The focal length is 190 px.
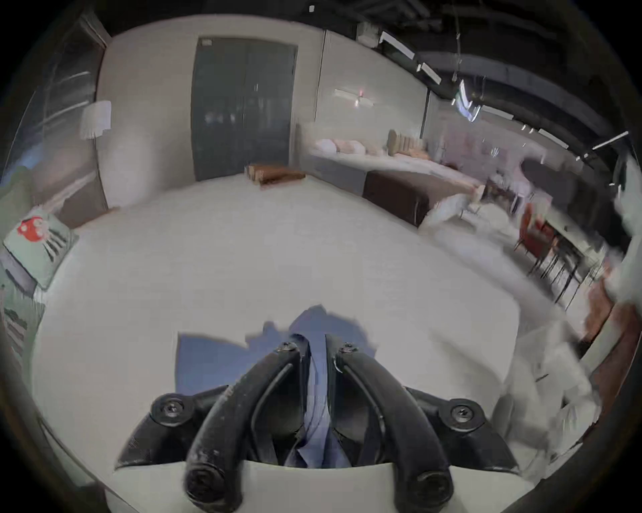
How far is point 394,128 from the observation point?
3642 millimetres

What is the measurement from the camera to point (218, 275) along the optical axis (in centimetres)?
36.2

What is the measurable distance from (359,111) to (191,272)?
3.948m

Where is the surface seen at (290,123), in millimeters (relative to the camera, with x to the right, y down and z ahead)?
(-479, -2044, 2448)

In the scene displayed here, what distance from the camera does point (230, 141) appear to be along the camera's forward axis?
2125 mm

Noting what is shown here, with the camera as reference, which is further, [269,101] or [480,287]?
[269,101]

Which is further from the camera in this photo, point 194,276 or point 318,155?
point 318,155

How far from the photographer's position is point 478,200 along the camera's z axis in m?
3.443

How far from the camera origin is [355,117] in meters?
2.971

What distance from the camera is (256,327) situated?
11.09 inches

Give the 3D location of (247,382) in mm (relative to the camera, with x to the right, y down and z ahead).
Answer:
(-29, 50, 61)

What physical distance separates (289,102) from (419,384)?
325.9cm

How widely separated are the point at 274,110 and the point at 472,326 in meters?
3.116

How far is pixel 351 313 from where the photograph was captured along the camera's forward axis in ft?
1.063

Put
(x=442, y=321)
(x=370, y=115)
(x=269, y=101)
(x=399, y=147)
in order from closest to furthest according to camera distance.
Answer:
(x=442, y=321) → (x=269, y=101) → (x=370, y=115) → (x=399, y=147)

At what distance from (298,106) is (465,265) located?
307.6 cm

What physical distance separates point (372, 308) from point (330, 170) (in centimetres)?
221.8

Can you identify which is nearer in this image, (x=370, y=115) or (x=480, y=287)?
(x=480, y=287)

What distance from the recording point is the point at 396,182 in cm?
152.3

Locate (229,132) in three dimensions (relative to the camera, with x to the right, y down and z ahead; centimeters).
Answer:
(-125.1, -167.5, 203.3)

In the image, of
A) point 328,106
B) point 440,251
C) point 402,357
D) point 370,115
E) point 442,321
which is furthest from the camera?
point 370,115

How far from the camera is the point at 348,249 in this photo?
0.488 meters

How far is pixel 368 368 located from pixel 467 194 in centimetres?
315.1
